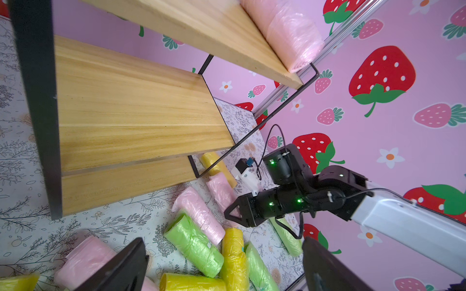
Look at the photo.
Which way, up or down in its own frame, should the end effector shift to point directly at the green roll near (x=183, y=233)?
down
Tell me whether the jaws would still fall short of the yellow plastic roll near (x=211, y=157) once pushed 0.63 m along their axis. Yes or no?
no
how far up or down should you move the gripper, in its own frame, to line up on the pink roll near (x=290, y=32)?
0.120 m up
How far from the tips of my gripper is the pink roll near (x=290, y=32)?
0.236 m
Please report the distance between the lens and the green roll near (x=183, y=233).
0.328 m
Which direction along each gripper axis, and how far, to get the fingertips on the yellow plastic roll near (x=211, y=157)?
0.047 m to the left; 0.143 m down; 0.358 m forward
